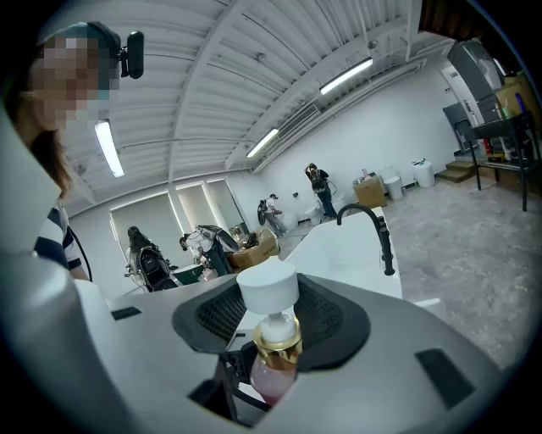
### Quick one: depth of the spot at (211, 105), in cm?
The depth is 156.9 centimeters.

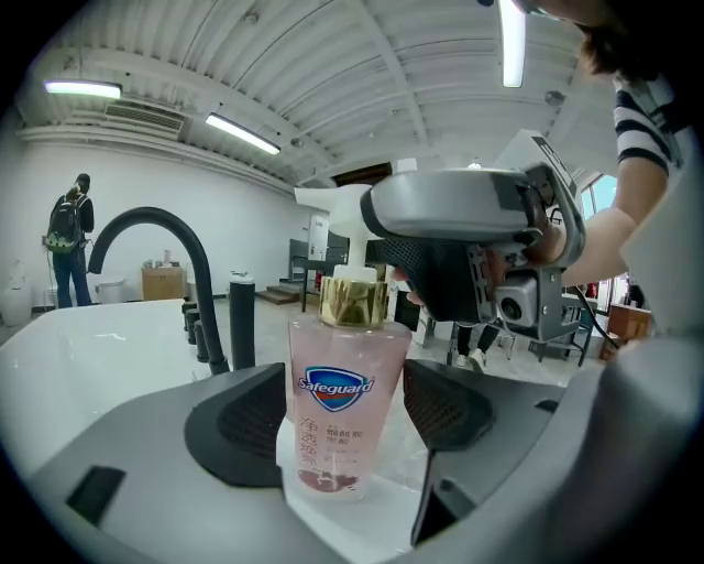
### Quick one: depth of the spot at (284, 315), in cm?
The depth is 232.3 centimeters.

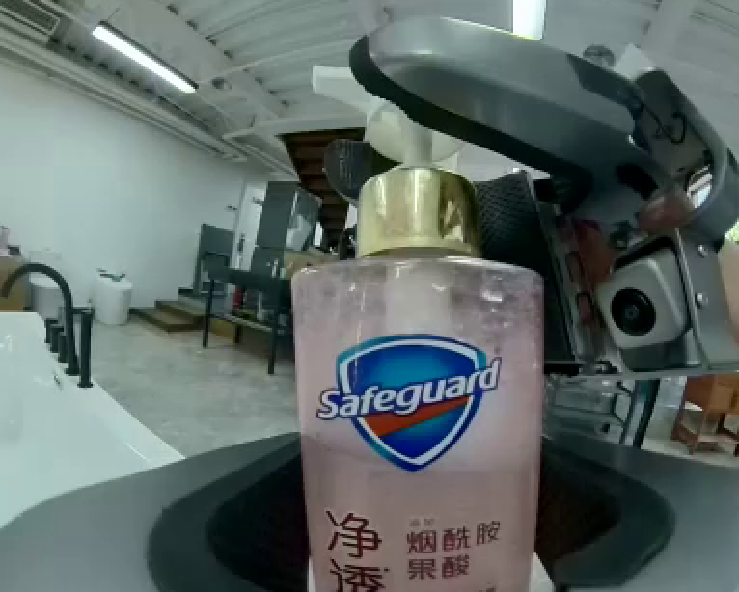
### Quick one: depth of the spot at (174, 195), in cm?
The depth is 366.0 centimeters.

